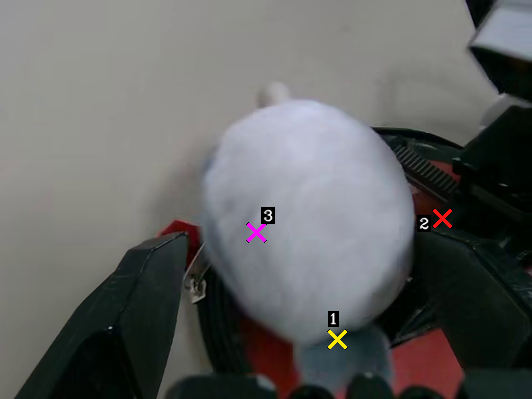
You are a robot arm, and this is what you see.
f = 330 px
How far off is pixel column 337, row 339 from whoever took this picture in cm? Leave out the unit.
9.9
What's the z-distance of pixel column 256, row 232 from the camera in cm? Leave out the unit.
8.6
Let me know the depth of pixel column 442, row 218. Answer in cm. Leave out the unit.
13.0
